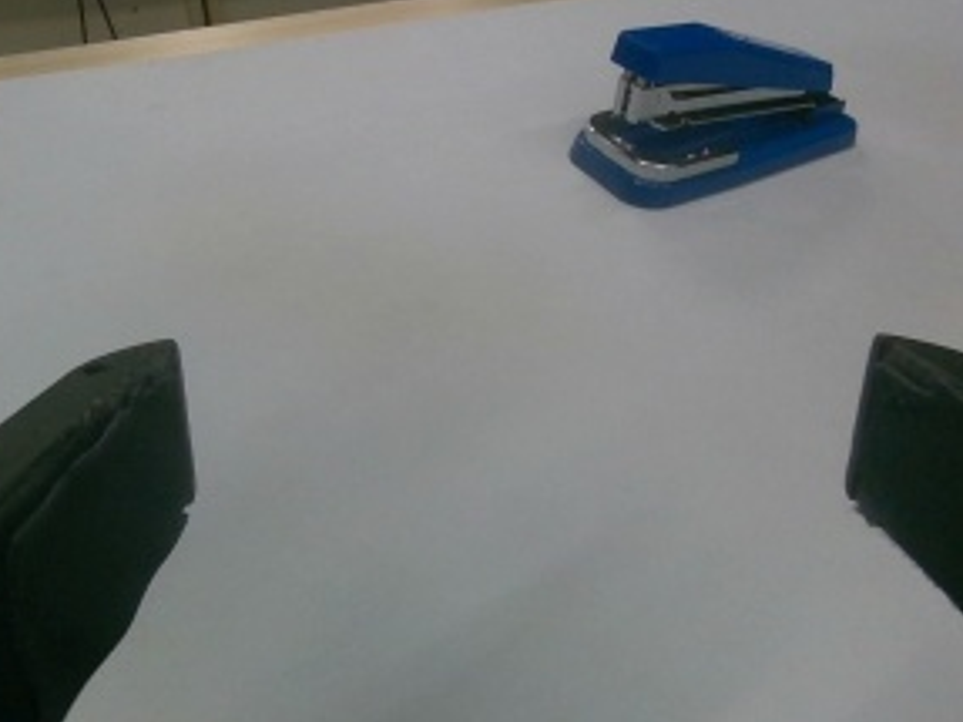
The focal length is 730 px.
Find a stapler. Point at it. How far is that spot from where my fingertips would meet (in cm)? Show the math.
Where the fingertips would meet: at (509, 371), depth ~ 11.4 cm
Stapler: at (726, 112), depth ~ 30.1 cm
Forward = object depth - fingertip depth = 30.1 - 11.4 = 18.7 cm
Right of the fingertips ~ 10.6 cm
Down from the fingertips ~ -9.5 cm
Straight-line distance = sqrt(forward**2 + right**2 + down**2) = sqrt(18.7**2 + 10.6**2 + (-9.5)**2) = 23.5 cm
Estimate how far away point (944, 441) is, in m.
0.077
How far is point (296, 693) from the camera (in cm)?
14.9
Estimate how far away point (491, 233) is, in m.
0.275
